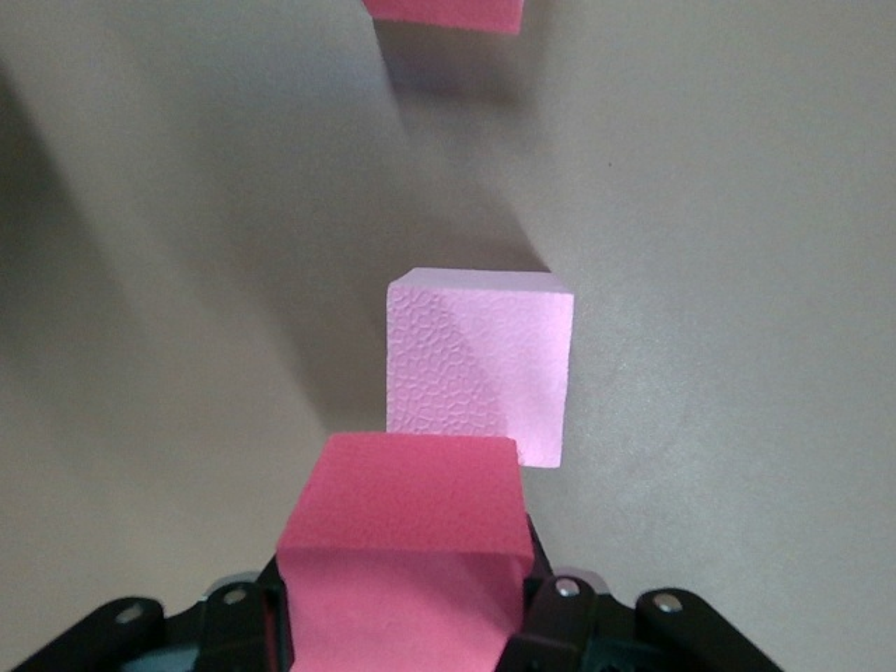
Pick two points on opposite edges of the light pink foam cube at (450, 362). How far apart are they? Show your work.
Physical size: about 5.9 cm
Edge pixels: (386, 358), (568, 372)
Size in pixels = sqrt((568 - 386)^2 + (372 - 358)^2) = 183 px
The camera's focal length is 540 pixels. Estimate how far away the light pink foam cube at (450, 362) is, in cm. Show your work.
Depth = focal length * physical size / size in pixels = 540 * 5.9 / 183 = 17.4 cm
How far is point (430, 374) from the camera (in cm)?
17.9
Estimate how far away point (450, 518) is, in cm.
13.1
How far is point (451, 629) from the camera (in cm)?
12.2
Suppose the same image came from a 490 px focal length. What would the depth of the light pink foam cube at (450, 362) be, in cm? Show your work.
Depth = focal length * physical size / size in pixels = 490 * 5.9 / 183 = 15.8 cm
